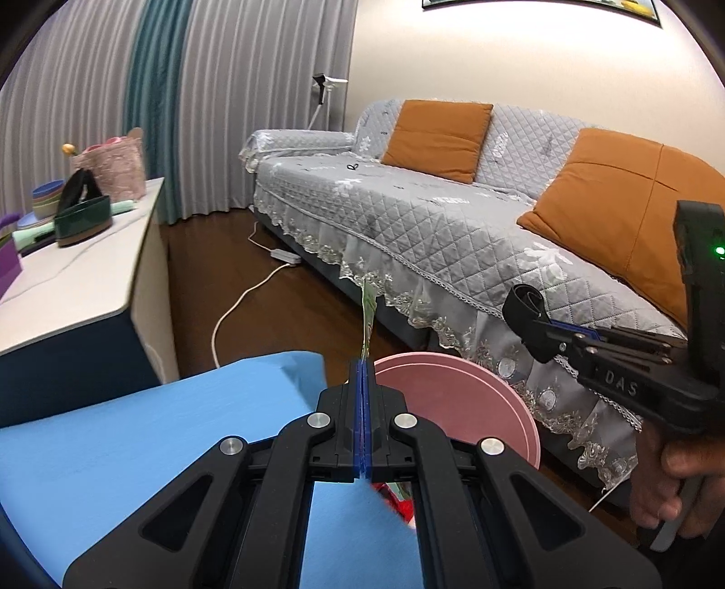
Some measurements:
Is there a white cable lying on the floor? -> Yes, there is.
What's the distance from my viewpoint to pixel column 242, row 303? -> About 90 centimetres.
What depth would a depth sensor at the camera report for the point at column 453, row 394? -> About 38 centimetres.
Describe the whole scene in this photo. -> This is an indoor room with a sofa covered in a grey quilted cover and orange cushions, next to long curtains and a dark wooden floor. In front are a blue surface and a white-topped counter holding several items, with a round pink object beside the blue surface. Black gripper jaws reach in from the bottom, and a hand holds a black device on the right.
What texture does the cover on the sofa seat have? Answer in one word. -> Quilted
